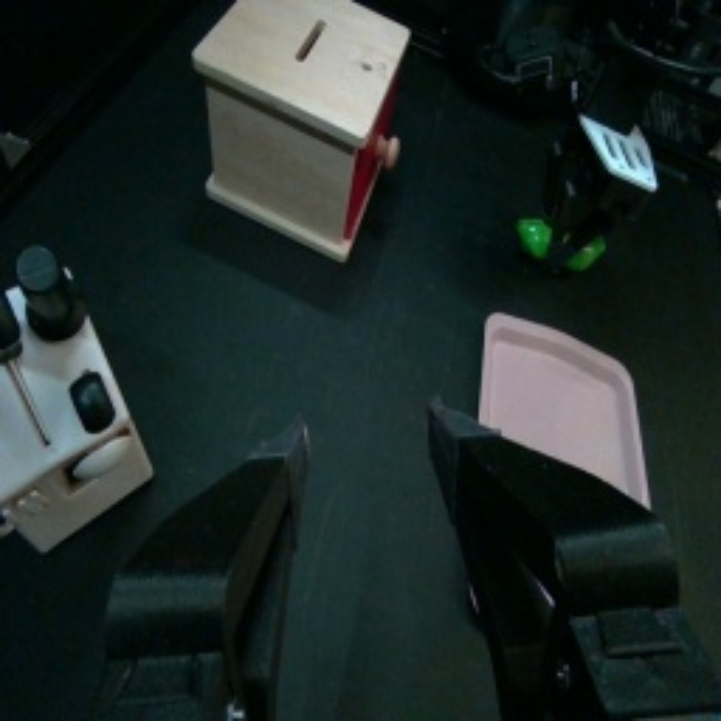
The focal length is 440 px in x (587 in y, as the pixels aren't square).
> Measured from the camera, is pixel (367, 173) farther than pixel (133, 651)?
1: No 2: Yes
2
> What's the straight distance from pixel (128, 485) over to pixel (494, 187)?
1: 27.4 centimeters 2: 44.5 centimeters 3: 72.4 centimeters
2
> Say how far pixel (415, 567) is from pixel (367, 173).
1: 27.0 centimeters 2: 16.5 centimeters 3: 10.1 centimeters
1
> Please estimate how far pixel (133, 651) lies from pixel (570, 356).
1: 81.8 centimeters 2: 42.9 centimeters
2
